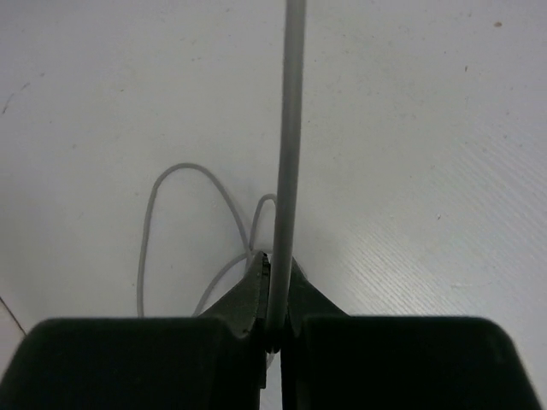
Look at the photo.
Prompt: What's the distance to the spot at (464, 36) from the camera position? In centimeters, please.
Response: 28.1 cm

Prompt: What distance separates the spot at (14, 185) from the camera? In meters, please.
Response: 0.326 m

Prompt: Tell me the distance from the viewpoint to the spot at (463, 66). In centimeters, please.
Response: 27.7 cm

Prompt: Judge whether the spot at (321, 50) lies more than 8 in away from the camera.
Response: yes

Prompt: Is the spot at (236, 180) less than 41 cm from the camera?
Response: yes

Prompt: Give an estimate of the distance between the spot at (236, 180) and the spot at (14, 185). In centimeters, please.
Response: 22.5 cm

